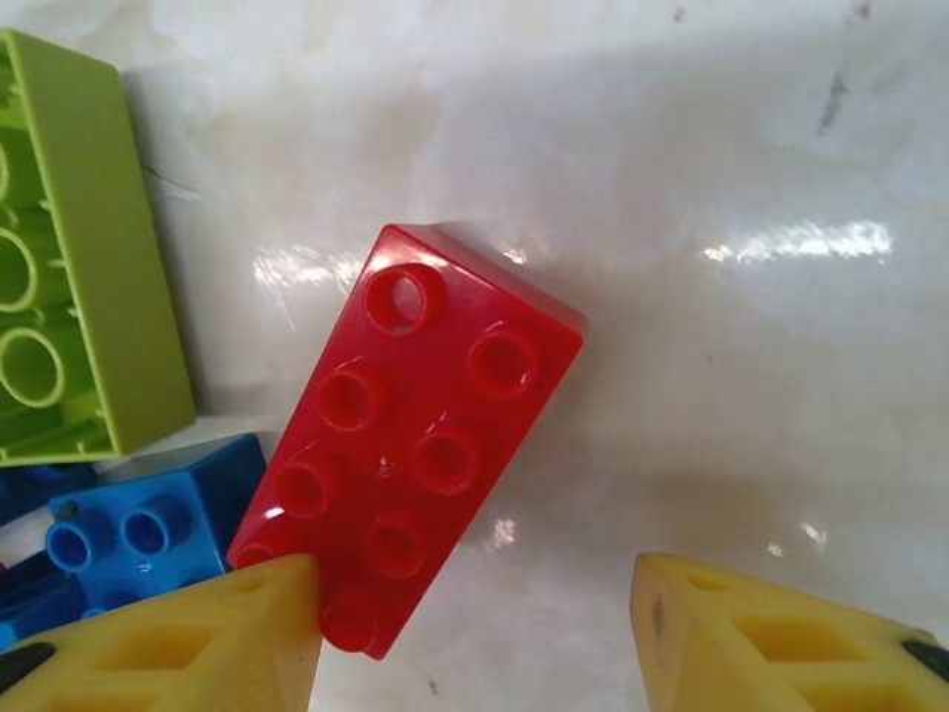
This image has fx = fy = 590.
I'm teleoperating. How do I nudge the gripper in its own frame to get to the red brick at x=408, y=438, in mm? left by 10, up by 25, forward by 4
